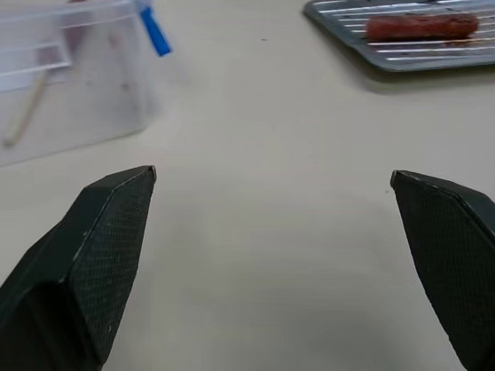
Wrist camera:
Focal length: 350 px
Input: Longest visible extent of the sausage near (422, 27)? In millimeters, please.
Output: About 82 mm
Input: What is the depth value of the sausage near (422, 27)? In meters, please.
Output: About 0.254 m
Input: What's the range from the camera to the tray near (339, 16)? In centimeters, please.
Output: About 29.5 cm
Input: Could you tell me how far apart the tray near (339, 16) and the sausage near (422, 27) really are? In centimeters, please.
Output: About 7.0 cm
